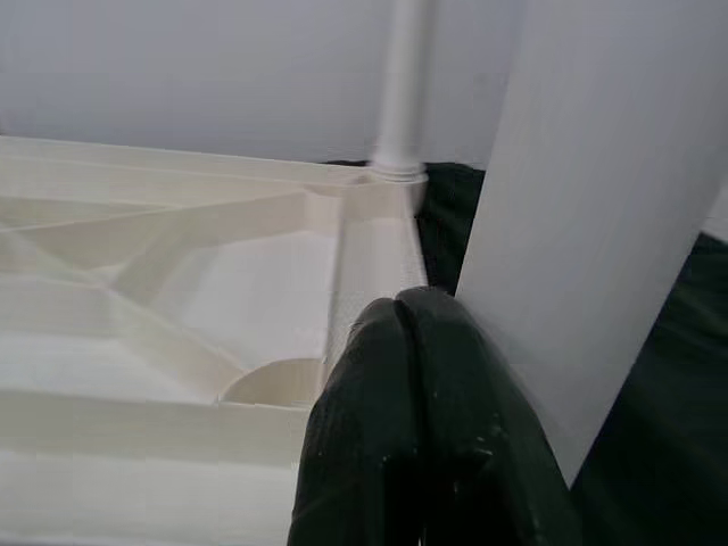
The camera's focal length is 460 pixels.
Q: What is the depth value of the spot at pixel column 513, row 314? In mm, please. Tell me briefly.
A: That's 81 millimetres.
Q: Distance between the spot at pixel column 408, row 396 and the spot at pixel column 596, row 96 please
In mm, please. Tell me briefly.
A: Around 52 millimetres.
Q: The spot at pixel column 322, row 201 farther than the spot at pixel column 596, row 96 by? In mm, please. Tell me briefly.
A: Close to 347 millimetres.
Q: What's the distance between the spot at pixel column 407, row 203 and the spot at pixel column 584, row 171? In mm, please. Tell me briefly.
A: roughly 362 millimetres
